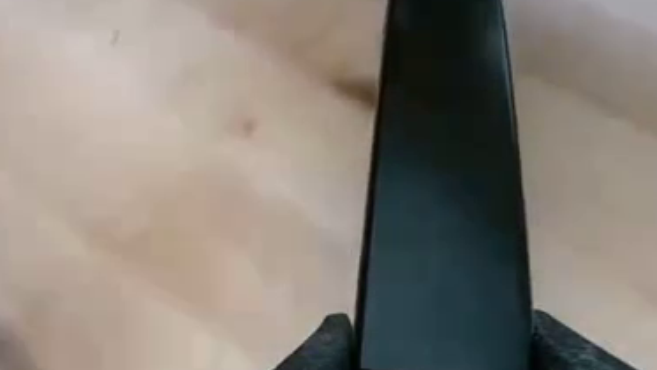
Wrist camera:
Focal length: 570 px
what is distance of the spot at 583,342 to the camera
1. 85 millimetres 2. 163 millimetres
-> 1
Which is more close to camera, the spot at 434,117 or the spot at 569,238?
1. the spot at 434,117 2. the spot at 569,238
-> 1
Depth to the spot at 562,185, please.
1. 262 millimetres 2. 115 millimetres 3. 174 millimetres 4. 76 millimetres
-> 3
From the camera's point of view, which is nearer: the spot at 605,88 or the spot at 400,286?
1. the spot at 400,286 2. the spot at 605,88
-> 1
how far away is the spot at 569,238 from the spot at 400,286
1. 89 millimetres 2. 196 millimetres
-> 1
